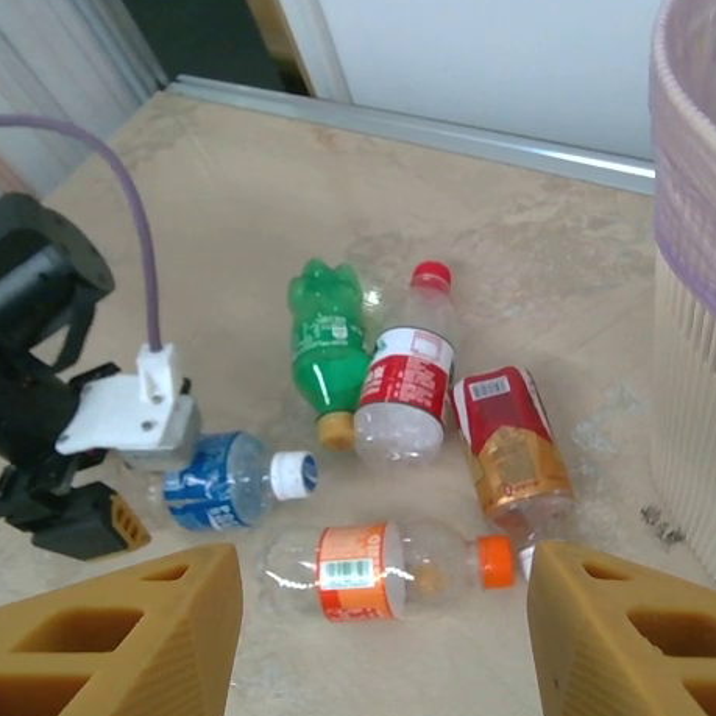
The estimated width of the green bottle at (331, 359) is 6 cm.
Comparing the green bottle at (331, 359) and the blue label at (195, 492), the smaller distance from the camera belongs to the blue label.
In the real scene, the green bottle at (331, 359) and the blue label at (195, 492) are separated by 13 cm, point to point.
